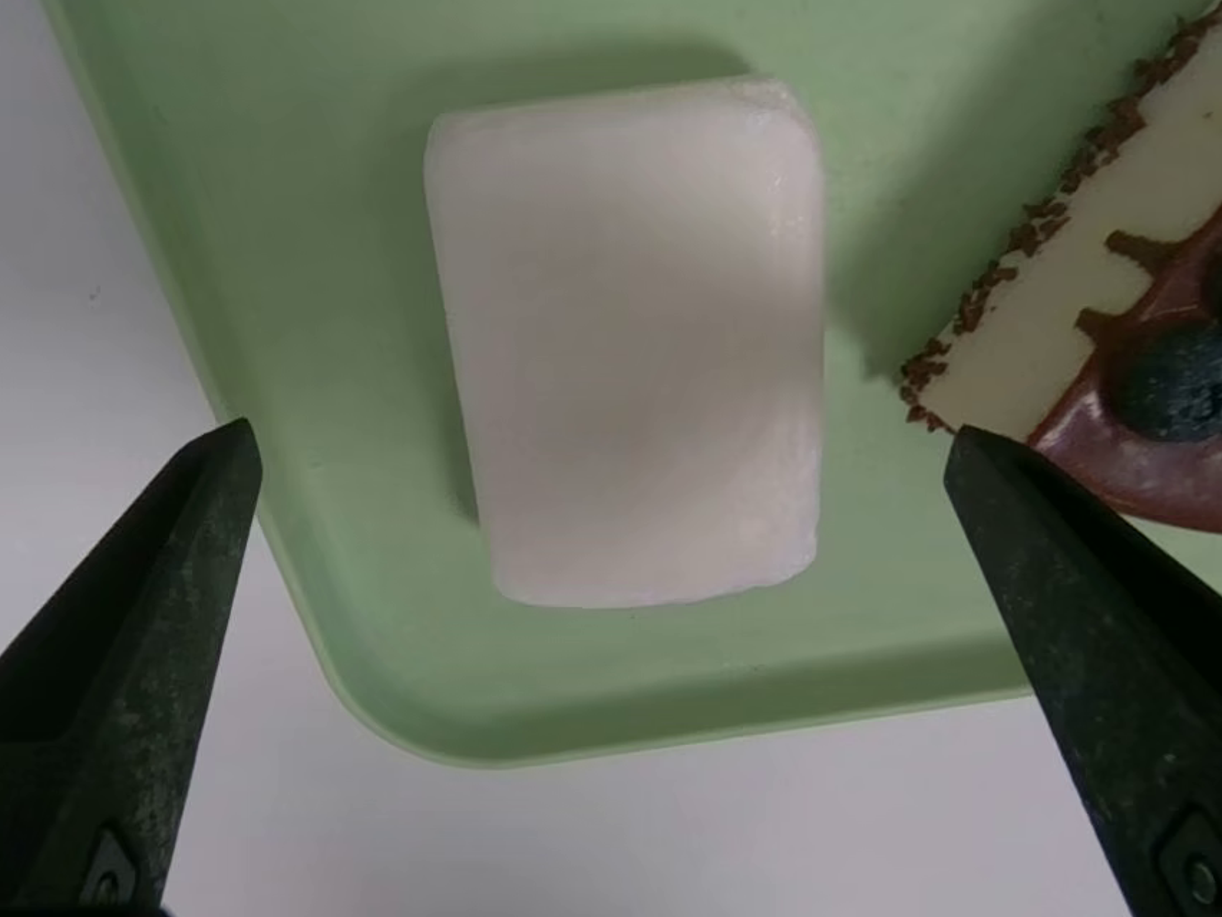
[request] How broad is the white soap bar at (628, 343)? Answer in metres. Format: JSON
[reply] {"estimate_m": 0.06}
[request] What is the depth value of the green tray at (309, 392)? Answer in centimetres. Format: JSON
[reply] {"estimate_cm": 18}
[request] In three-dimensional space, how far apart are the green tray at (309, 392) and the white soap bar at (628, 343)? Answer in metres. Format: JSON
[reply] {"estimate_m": 0.07}
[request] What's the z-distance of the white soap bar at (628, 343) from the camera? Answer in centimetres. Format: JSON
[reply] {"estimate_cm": 14}
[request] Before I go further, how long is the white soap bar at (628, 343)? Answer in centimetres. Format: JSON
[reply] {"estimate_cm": 8}
